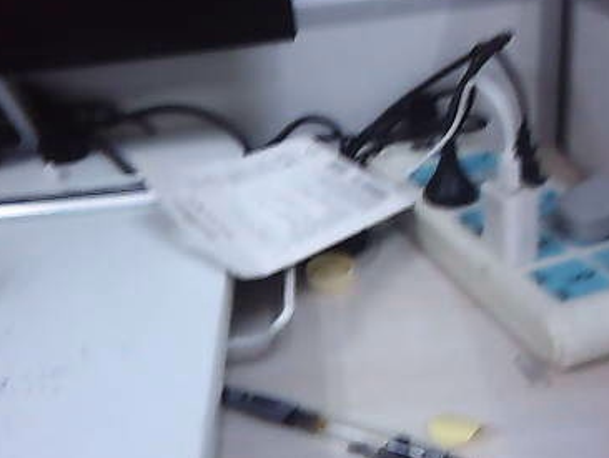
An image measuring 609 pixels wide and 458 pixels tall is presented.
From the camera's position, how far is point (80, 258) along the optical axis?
1.476 feet

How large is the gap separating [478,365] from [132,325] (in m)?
0.19

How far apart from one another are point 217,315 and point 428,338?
0.13 metres

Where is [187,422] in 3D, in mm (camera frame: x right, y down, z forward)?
(-48, 79, 308)

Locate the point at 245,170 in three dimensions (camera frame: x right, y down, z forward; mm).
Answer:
(-40, -40, 512)

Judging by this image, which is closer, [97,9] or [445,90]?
[97,9]

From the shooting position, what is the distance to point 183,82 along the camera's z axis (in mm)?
634

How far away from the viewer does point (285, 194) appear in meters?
0.50

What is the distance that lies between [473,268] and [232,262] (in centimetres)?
14.7

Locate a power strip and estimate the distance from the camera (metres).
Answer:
(573, 265), 0.428 metres

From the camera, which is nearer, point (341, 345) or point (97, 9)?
point (341, 345)

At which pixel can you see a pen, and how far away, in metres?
(348,435), 0.373 metres

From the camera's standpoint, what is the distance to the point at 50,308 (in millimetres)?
400

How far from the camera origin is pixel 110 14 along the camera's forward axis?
50.0 centimetres

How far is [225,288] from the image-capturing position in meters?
0.40

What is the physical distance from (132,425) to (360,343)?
16.7 cm

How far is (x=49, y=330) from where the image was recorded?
0.38 m

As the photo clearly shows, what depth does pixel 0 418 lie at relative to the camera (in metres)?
0.32

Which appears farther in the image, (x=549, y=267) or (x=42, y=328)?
(x=549, y=267)
